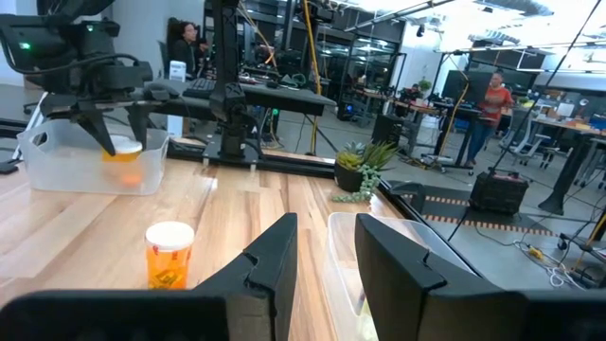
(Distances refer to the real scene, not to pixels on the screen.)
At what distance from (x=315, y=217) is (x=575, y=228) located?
153.01 inches

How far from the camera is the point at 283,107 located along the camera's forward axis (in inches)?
43.74

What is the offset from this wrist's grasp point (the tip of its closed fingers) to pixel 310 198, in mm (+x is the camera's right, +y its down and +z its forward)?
(7, 35, 501)

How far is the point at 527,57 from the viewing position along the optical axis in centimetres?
452.0

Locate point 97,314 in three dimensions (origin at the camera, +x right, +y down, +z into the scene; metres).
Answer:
(-0.023, 0.016, 0.035)

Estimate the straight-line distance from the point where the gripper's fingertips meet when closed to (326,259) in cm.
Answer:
31.3

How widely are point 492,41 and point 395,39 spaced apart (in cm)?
143.0

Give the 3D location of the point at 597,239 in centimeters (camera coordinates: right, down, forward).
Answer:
(275.9, 62.9, 281.6)

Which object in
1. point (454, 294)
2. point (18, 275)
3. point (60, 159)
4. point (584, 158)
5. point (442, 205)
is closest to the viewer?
point (454, 294)

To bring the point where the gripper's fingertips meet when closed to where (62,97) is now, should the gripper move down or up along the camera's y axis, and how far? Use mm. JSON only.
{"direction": "up", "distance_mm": 125}

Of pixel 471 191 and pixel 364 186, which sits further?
pixel 471 191

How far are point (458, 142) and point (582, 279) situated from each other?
2.50 metres

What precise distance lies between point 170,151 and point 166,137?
99 millimetres

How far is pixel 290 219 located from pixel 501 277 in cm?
246.6

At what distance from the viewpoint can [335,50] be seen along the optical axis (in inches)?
194.06

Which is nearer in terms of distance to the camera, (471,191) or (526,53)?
(471,191)

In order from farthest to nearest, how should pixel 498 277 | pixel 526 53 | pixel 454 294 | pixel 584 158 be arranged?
1. pixel 526 53
2. pixel 584 158
3. pixel 498 277
4. pixel 454 294

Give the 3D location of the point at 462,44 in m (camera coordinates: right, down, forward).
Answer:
(2.501, -1.974, 4.697)

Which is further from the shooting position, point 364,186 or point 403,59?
point 403,59

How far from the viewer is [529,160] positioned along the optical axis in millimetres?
4658

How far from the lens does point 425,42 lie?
4813 mm

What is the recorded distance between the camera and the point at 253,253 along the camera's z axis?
73 mm

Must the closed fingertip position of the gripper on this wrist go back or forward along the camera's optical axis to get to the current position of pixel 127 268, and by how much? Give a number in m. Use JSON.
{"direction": "forward", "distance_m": 0.218}

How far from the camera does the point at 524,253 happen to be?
2420 millimetres

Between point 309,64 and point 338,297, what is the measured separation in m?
1.28

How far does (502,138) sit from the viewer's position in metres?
4.57

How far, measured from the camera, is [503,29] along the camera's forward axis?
4.49m
